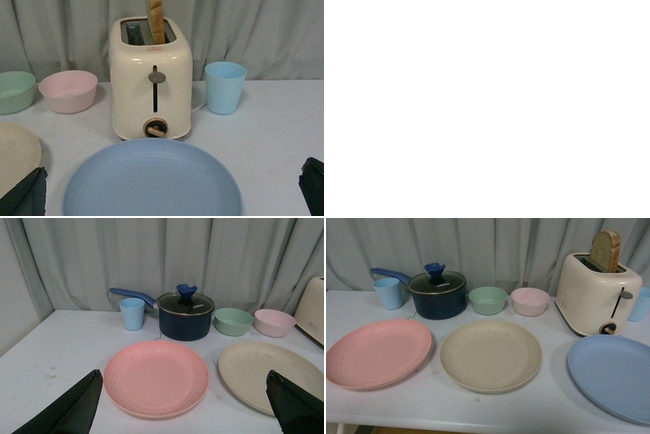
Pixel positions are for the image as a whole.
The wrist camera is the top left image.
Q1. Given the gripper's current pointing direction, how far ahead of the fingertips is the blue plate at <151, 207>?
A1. 20.5 cm

